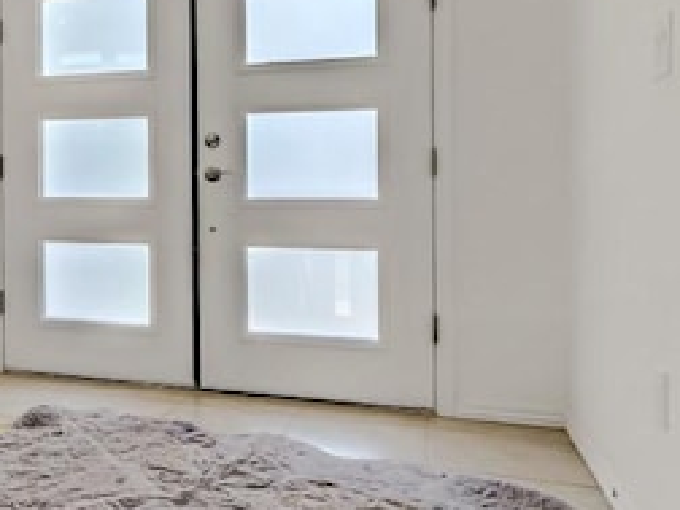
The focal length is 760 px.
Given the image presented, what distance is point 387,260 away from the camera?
2.90 metres

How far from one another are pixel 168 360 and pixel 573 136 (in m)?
1.66

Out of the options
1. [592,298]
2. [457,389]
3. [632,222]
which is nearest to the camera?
[632,222]

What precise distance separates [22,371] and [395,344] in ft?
5.10

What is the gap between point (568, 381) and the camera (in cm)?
284

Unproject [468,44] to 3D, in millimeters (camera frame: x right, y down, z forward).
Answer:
(419, -743, 2814)

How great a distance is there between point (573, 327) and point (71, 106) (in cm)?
203

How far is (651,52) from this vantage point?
1781 millimetres

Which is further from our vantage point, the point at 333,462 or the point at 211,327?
the point at 211,327

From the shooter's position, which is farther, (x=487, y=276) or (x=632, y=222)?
(x=487, y=276)

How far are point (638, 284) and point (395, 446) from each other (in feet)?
3.01

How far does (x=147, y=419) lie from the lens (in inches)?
97.5

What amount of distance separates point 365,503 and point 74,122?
1952 millimetres

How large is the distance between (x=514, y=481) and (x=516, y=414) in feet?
2.09

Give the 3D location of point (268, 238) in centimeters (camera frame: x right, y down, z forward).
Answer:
(-29, -6, 295)

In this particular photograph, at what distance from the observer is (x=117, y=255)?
3071mm

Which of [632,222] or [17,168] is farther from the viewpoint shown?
[17,168]

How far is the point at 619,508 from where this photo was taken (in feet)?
6.80

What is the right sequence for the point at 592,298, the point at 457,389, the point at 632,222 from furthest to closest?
the point at 457,389 → the point at 592,298 → the point at 632,222

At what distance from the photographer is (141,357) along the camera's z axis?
3.05m

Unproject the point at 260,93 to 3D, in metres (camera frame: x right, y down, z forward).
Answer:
(-0.31, -0.62, 2.91)

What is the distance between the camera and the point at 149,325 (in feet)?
10.00

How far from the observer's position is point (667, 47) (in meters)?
1.67
